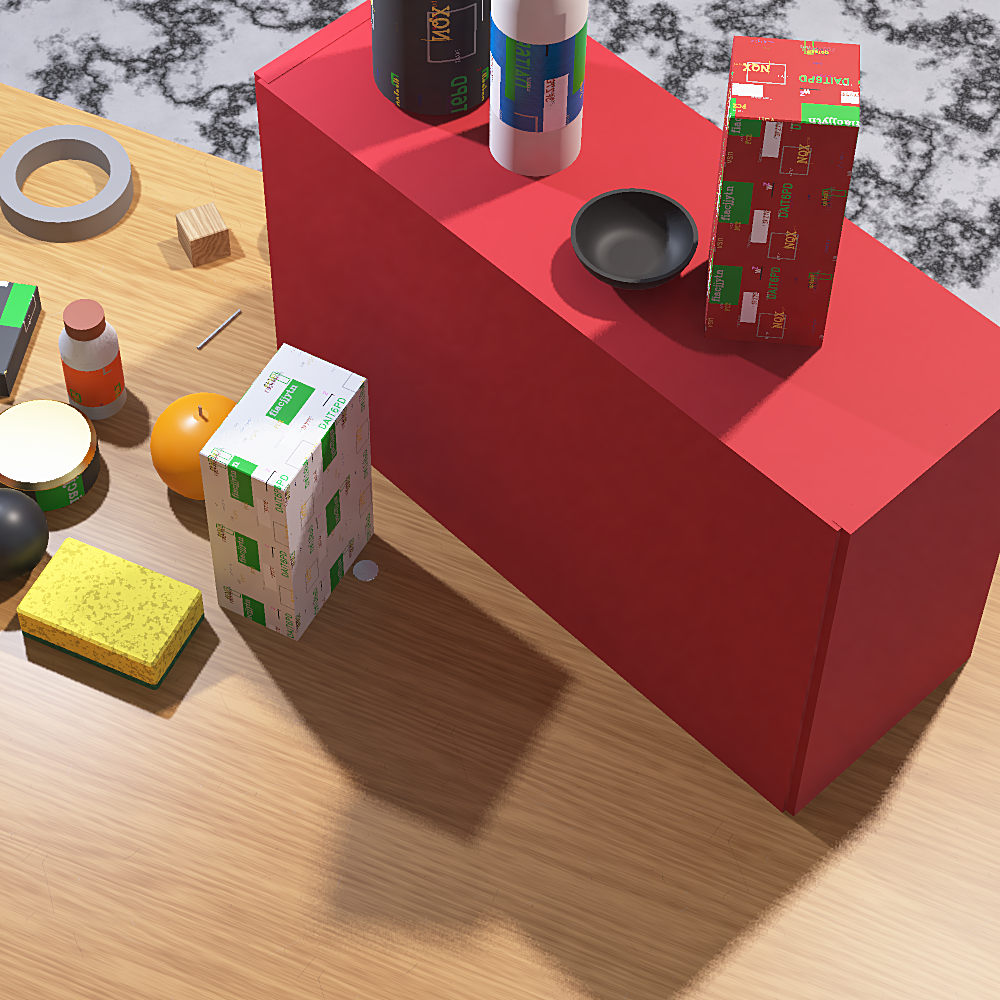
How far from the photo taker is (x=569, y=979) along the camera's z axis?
1.716 m

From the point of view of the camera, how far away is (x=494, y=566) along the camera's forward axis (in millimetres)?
1909

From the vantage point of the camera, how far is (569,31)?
1.609 m

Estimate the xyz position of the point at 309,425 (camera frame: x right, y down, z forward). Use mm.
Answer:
(-127, -50, 1763)

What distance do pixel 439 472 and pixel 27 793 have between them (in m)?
0.366

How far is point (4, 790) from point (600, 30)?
64.89 inches

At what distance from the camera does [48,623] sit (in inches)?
72.46

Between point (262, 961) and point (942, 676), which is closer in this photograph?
point (262, 961)

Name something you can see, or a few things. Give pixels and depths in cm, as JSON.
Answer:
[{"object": "box", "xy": [781, 188], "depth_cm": 151.0}, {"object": "sponge", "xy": [111, 613], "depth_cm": 184.5}]

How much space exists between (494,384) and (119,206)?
19.33 inches

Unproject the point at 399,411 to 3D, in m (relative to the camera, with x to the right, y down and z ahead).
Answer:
(-0.072, -0.063, 1.879)

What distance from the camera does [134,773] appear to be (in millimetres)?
1805

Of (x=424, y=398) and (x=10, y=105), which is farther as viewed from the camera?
(x=10, y=105)

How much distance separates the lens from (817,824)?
178.8 centimetres

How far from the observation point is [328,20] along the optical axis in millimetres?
3186

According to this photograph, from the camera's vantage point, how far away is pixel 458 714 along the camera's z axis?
6.027 ft

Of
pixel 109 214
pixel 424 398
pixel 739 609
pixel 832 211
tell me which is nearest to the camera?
pixel 832 211

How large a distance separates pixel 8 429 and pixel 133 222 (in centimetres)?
25.2
